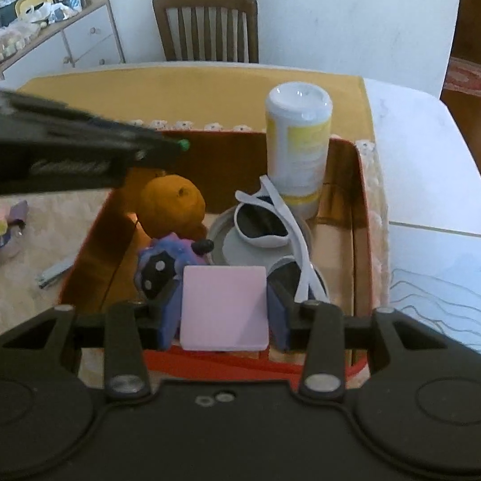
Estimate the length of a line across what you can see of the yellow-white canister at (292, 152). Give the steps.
Real size ≈ 4.2 cm
Edge pixels: (267, 152), (328, 152)
Size in pixels = 328 − 267 = 61 px
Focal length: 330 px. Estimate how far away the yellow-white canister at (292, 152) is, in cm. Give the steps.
Distance = focal length × real size / size in pixels = 330 × 4.2 / 61 = 22.7 cm
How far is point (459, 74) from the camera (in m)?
1.935
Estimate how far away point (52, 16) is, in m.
0.909
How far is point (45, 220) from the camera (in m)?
0.316
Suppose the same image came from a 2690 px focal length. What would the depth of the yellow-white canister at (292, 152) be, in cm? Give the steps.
Distance = focal length × real size / size in pixels = 2690 × 4.2 / 61 = 185.2 cm
